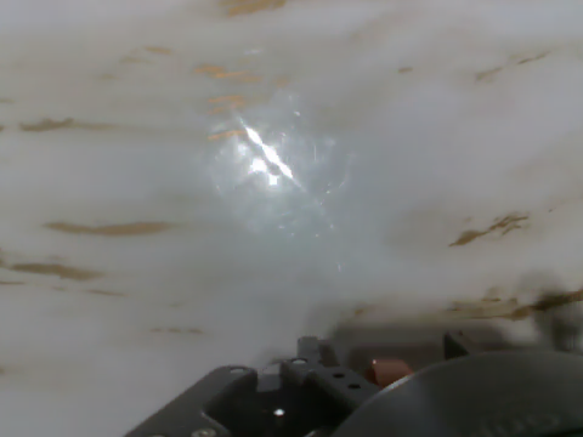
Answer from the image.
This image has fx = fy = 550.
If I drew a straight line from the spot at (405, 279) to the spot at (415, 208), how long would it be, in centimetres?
4.1 centimetres
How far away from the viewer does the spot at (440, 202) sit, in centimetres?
31.0 centimetres
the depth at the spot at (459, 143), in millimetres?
311 millimetres
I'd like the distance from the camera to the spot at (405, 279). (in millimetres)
308 millimetres
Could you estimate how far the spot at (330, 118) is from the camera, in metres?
0.312 metres
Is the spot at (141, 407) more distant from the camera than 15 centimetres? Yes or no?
yes
